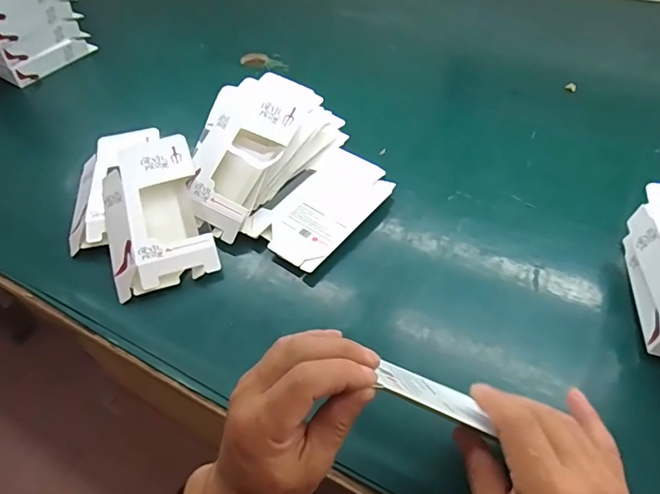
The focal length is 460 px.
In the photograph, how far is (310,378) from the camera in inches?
10.25

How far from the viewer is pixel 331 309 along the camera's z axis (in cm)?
54.5

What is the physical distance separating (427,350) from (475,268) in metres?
0.136

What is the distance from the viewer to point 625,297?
0.532m

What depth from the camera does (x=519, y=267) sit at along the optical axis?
56.7cm

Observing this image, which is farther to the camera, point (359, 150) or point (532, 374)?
point (359, 150)

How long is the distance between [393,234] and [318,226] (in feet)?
0.326

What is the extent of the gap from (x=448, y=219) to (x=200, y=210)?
0.334m

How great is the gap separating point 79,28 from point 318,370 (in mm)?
1039

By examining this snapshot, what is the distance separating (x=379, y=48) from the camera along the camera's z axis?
3.921 feet

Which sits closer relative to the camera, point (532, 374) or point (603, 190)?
point (532, 374)

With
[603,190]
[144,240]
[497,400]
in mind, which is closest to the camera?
[497,400]

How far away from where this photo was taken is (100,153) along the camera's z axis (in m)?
0.722

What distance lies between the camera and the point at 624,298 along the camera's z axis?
53.1 cm

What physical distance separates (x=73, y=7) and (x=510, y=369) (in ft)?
3.515

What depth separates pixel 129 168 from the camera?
64.1cm

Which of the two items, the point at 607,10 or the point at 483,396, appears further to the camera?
the point at 607,10

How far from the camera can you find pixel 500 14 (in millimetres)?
1225

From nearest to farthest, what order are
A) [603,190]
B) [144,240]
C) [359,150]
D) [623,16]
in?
[144,240], [603,190], [359,150], [623,16]

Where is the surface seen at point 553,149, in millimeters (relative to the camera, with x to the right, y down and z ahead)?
(344, -150, 714)

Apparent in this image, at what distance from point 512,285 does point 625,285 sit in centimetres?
12.8

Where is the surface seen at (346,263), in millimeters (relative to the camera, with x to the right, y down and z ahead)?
(21, 21, 591)

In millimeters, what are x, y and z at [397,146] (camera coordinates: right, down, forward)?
(110, -162, 750)
